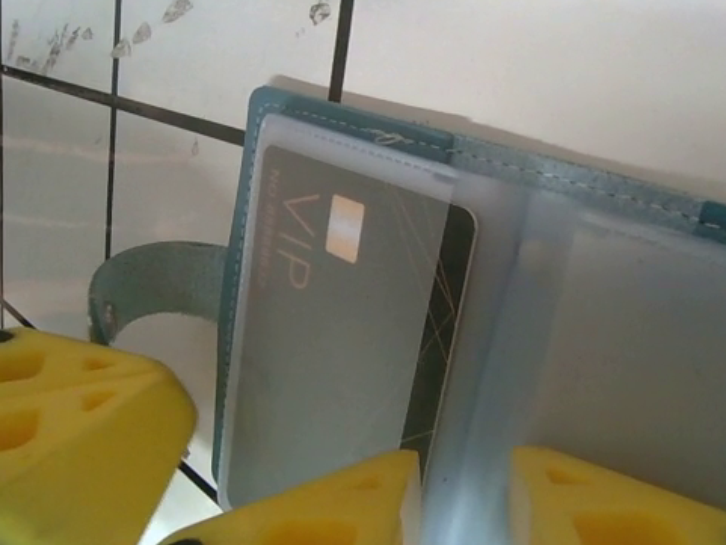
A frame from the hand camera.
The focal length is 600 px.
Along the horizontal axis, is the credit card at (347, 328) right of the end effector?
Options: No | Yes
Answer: No
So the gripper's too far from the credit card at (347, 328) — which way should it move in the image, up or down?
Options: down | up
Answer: up
